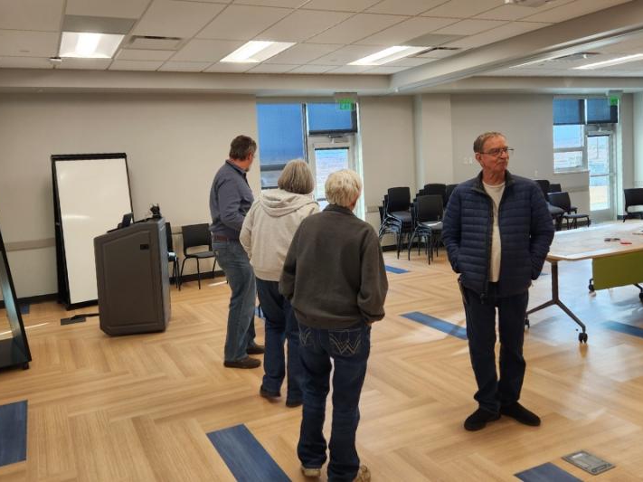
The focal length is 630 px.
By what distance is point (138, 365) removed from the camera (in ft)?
15.9

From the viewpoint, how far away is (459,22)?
5.93m

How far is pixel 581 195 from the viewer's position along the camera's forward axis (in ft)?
40.6

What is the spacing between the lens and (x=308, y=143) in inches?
404

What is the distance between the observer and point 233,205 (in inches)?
166

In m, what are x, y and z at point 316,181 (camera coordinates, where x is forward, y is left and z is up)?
(10.40, 0.09, 0.98)

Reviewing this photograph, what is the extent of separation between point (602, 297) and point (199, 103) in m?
5.77

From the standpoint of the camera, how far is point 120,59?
269 inches

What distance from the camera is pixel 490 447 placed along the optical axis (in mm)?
3107

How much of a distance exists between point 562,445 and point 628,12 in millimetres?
4317

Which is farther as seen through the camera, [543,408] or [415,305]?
[415,305]

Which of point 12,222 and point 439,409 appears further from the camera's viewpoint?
point 12,222

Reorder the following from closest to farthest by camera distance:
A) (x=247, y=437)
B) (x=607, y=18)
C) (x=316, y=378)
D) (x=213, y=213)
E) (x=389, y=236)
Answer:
(x=316, y=378), (x=247, y=437), (x=213, y=213), (x=607, y=18), (x=389, y=236)

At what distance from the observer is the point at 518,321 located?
3.21 metres

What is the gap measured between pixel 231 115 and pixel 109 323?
4.22m

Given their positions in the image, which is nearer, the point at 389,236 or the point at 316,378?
the point at 316,378

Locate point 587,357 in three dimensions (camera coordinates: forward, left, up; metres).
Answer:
(4.40, -1.88, -0.82)

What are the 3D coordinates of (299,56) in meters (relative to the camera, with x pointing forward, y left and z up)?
(7.24, 0.25, 2.12)

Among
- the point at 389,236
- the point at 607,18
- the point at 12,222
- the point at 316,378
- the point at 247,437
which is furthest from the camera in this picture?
the point at 389,236

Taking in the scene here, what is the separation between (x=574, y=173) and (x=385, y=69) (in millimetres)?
5599

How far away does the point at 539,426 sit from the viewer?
3.31 meters

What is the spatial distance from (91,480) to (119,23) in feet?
12.5

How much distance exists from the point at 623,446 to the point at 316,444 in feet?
4.94
